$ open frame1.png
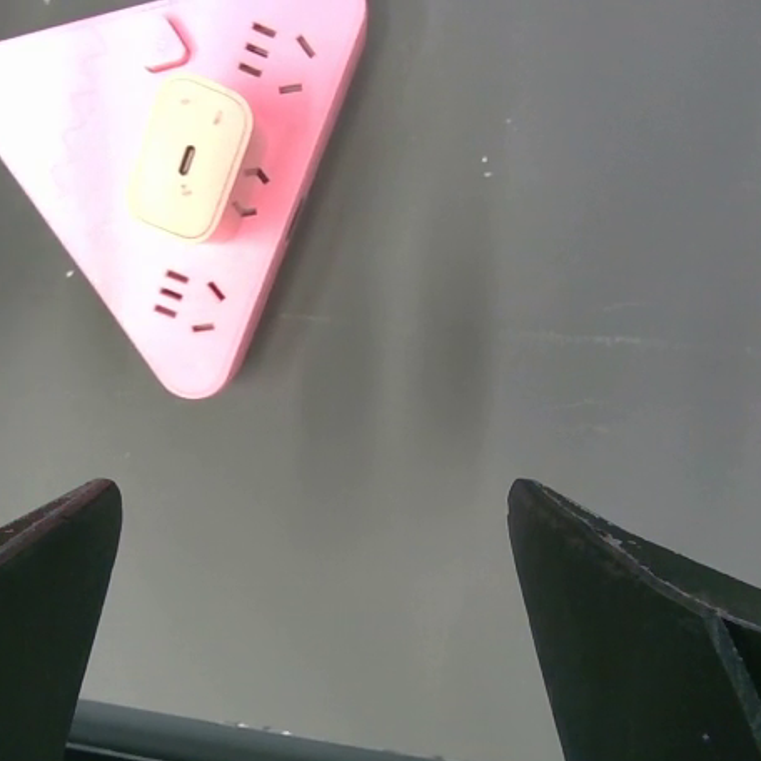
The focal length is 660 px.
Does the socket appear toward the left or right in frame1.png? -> left
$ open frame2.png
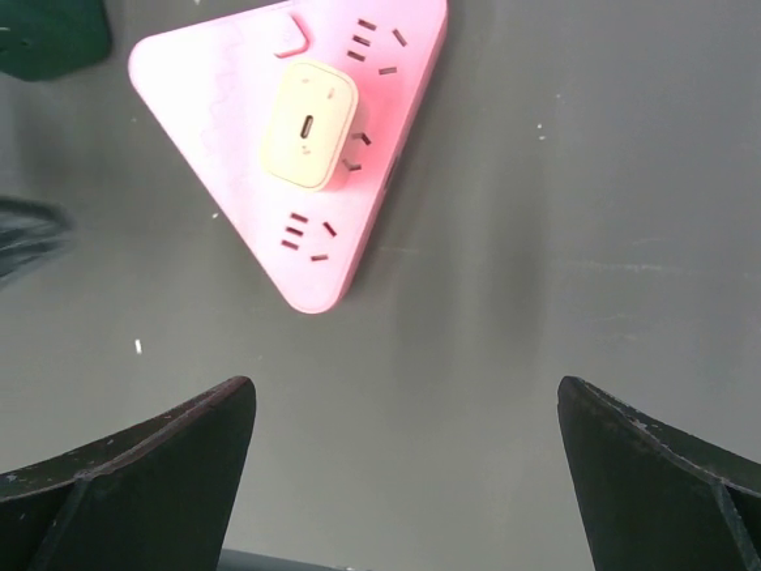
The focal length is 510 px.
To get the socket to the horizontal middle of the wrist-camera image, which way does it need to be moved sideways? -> right
